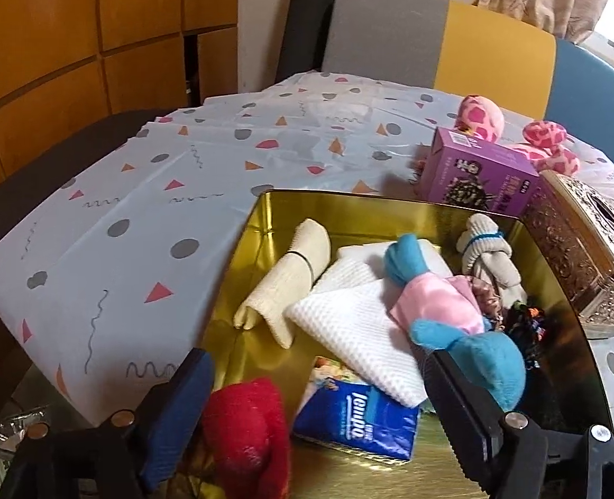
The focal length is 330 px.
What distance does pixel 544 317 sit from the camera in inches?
9.06

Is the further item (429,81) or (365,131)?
(429,81)

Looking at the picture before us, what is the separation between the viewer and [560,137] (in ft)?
1.14

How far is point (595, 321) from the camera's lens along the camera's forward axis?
0.22 m

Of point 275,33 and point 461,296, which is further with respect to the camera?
point 275,33

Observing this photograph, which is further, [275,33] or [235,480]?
[275,33]

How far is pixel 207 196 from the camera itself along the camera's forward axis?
393mm

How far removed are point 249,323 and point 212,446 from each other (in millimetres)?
102

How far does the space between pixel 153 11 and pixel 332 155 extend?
35.04 inches

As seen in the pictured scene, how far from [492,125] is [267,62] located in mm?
1251

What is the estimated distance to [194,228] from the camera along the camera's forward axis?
34.7cm

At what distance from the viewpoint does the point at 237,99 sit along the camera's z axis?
702 mm

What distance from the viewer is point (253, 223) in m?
0.29

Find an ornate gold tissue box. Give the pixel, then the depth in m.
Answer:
(591, 254), 0.211 m

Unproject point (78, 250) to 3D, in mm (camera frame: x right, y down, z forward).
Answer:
(-269, -2, 314)

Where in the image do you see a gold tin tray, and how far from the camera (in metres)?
(247,265), 0.276 metres

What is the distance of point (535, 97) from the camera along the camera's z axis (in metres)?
0.76

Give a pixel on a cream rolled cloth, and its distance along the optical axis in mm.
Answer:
[290,286], 231 mm

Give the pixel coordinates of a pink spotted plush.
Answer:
(480, 117)

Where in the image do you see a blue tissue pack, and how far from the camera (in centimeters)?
[358,418], 16.9 centimeters

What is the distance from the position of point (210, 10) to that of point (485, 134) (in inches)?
47.69

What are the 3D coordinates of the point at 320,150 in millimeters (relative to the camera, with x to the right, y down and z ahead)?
(20, -149, 474)

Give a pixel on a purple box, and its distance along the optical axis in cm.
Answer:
[480, 170], 29.7 cm
